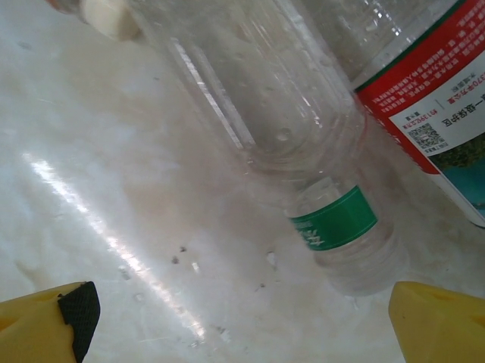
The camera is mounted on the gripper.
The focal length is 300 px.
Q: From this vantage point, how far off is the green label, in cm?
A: 12.1 cm
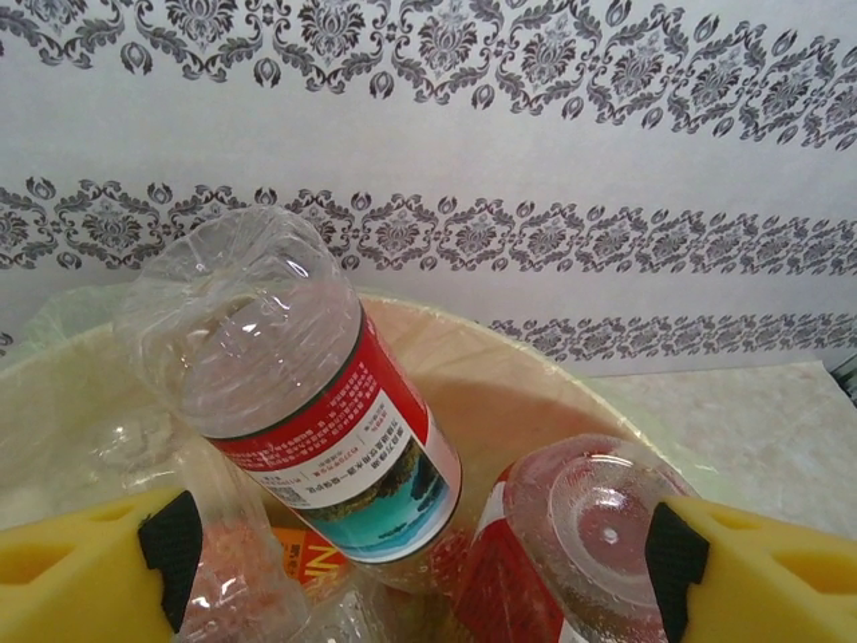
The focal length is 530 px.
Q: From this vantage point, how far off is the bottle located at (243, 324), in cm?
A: 13.3 cm
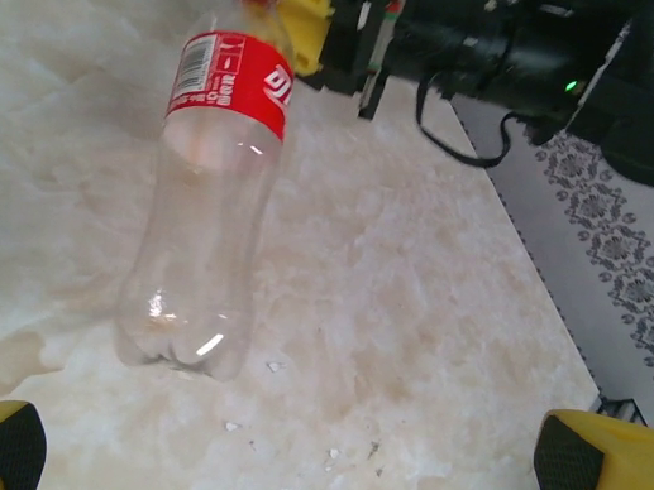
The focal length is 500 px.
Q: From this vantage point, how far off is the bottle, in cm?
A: 23.5 cm
